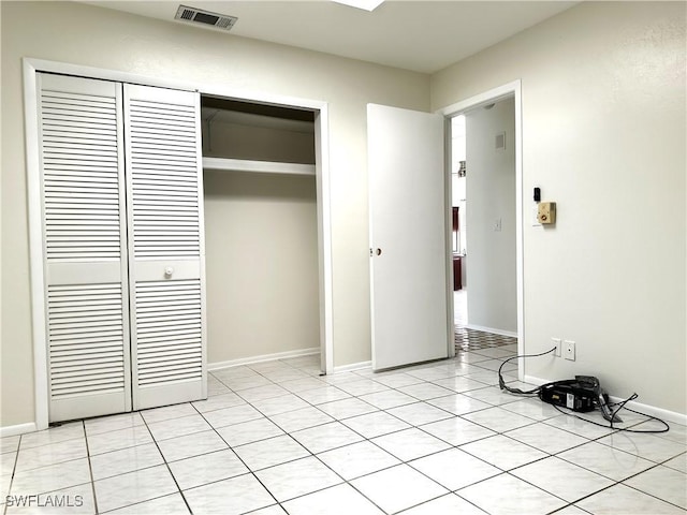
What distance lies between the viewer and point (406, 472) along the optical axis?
2.12m

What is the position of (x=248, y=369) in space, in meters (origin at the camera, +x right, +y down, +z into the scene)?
(-0.83, 0.98, 4.07)

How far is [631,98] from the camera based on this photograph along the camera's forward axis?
2.77 meters

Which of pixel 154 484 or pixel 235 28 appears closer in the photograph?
pixel 154 484

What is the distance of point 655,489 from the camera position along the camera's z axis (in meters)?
1.92

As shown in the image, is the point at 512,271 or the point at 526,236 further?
the point at 512,271

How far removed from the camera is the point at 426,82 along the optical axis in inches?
172

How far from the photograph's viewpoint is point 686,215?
2.53 m

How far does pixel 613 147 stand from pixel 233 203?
3.00 metres

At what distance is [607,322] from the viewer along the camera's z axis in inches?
115

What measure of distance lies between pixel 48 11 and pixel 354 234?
100 inches

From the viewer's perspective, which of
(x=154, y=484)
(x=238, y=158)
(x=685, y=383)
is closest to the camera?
(x=154, y=484)

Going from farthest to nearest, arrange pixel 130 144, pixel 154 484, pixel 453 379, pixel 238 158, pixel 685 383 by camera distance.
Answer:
pixel 238 158
pixel 453 379
pixel 130 144
pixel 685 383
pixel 154 484

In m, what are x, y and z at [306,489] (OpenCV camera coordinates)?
(-0.16, 0.99, 1.99)

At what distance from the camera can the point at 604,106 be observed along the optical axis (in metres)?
2.91

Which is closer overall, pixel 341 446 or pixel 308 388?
pixel 341 446

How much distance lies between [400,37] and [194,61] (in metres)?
1.53

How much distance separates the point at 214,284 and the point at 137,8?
219 centimetres

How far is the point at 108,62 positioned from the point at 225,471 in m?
2.56

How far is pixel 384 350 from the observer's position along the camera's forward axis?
12.6 feet

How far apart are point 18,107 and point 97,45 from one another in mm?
616

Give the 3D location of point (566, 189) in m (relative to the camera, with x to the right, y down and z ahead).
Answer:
(1.51, -0.46, 3.15)

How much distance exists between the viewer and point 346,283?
3.91m
